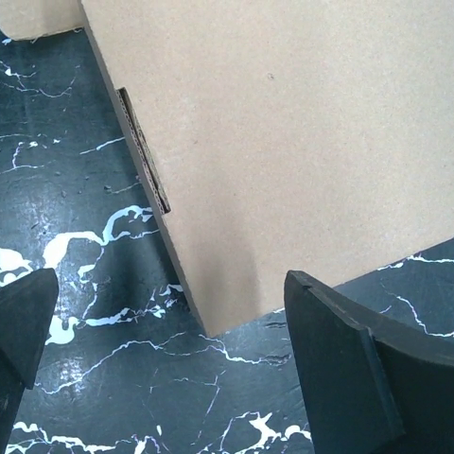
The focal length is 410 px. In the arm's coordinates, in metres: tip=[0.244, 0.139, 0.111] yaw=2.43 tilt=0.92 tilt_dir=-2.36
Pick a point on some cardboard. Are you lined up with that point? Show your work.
Cardboard: at (351, 127)
Spot straight below the gripper: (156, 267)
Offset right in the picture ≈ 0.088 m
Offset up in the picture ≈ 0.068 m
Picture right, in the arm's axes = (cos(yaw), sin(yaw)) = (cos(2.43), sin(2.43)) = (-0.757, 0.653)
Picture up, in the arm's axes = (-sin(yaw), cos(yaw)) = (-0.653, -0.757)
Move = offset right · picture right + offset up · picture up = 0.088 · (-0.757, 0.653) + 0.068 · (-0.653, -0.757) = (-0.111, 0.006) m
New position = tip + move = (0.244, 0.139) + (-0.111, 0.006) = (0.133, 0.145) m
Distance to move = √((-0.111)² + 0.006²) = 0.111 m
Lined up (within 0.02 m)? 0.111 ≥ 0.02, so no
